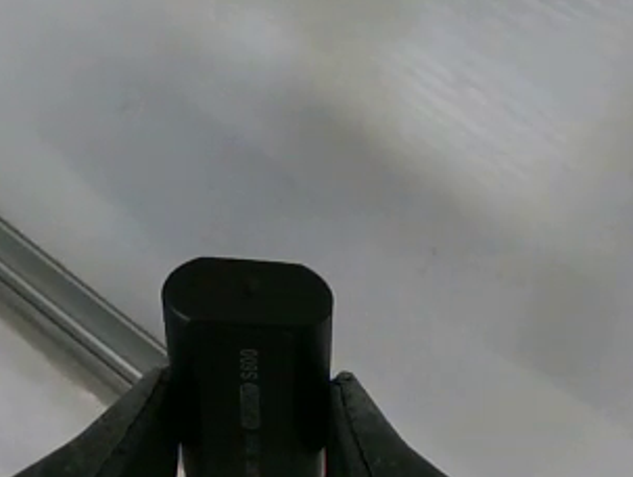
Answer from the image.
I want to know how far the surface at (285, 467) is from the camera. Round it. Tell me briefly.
It's roughly 10cm from the lens.

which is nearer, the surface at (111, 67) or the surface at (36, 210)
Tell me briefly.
Should be the surface at (111, 67).

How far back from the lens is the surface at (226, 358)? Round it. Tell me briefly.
Somewhere near 13cm.

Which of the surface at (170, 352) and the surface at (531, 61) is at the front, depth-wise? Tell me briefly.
Looks like the surface at (170, 352).

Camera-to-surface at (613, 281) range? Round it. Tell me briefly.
Roughly 27cm.

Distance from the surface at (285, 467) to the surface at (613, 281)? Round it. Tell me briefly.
About 20cm apart.

